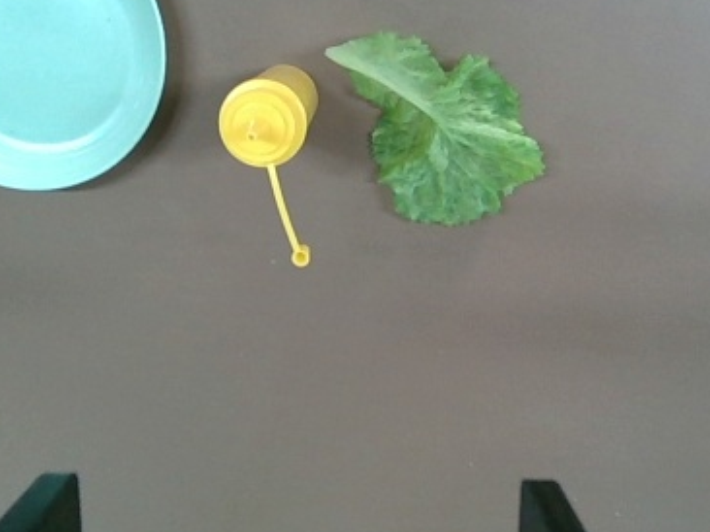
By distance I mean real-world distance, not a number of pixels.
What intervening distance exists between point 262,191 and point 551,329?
0.25 meters

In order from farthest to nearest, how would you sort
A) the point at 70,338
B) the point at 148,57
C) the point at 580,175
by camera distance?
1. the point at 70,338
2. the point at 580,175
3. the point at 148,57

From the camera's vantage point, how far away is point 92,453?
631mm

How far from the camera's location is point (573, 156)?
545 millimetres

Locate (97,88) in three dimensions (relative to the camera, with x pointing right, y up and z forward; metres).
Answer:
(-0.183, 0.126, 0.526)

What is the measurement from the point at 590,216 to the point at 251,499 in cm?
36.3

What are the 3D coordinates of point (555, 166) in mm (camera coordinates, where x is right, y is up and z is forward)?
(147, 74, 548)

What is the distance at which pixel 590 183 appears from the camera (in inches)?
21.73

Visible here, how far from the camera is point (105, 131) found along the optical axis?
0.53 metres

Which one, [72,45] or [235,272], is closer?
[72,45]

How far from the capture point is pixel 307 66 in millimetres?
526

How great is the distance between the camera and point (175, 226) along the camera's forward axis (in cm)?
56.6

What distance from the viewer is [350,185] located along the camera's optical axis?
0.56 m

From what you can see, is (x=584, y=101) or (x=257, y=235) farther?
(x=257, y=235)

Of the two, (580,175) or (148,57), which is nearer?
(148,57)

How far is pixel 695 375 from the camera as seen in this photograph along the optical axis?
603mm

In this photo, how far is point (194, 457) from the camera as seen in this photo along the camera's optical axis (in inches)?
24.87

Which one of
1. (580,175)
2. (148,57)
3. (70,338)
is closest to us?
(148,57)

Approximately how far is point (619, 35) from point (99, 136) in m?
0.38

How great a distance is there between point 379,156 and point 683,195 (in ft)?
0.75

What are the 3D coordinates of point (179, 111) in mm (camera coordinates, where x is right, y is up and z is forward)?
(-127, 112, 537)

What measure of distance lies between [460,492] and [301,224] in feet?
0.87

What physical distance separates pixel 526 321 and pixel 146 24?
35.6cm
